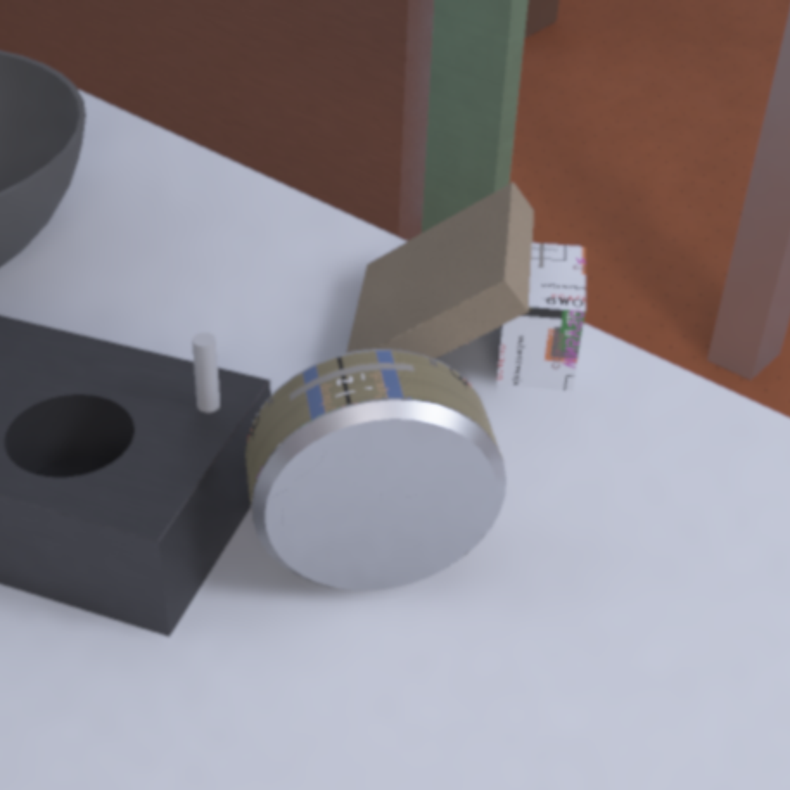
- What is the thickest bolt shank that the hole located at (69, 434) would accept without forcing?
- 45 millimetres.
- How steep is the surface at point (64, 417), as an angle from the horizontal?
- 90 deg.
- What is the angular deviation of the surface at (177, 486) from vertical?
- 90 deg.
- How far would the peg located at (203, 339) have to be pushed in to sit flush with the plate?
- 29 millimetres.
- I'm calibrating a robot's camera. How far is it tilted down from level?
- 38 deg.
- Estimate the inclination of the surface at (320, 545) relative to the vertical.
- 0 deg.
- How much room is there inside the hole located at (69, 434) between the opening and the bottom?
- 30 millimetres.
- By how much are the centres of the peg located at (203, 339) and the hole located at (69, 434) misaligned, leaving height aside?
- 50 millimetres.
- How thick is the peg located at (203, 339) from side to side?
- 8 millimetres.
